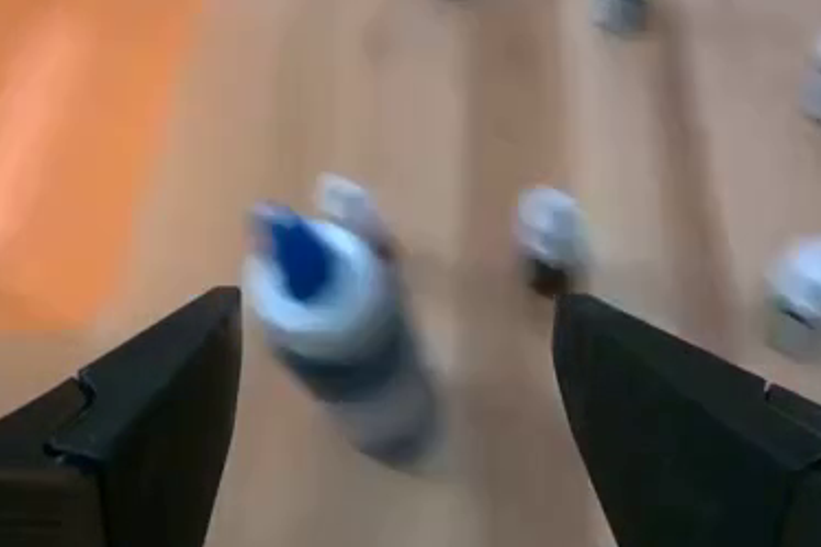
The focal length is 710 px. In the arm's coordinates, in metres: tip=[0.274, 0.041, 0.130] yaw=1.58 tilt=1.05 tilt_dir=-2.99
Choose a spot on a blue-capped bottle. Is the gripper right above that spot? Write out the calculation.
Blue-capped bottle: at (321, 284)
Spot straight below the gripper: (490, 535)
Error right in the image ≈ -0.023 m
Error up in the image ≈ 0.027 m
Image right, in the arm's axes = (cos(yaw), sin(yaw)) = (cos(1.58), sin(1.58)) = (-0.009, 1.000)
Image up, in the arm's axes = (-sin(yaw), cos(yaw)) = (-1.000, -0.009)
Move = error right × image right + error up × image up = -0.023 × (-0.009, 1.000) + 0.027 × (-1.000, -0.009) = (-0.027, -0.023) m
New position = tip + move = (0.274, 0.041) + (-0.027, -0.023) = (0.247, 0.018) m
Distance to move = √((-0.027)² + (-0.023)²) = 0.035 m
Lined up (within 0.02 m)? 0.035 ≥ 0.02, so no
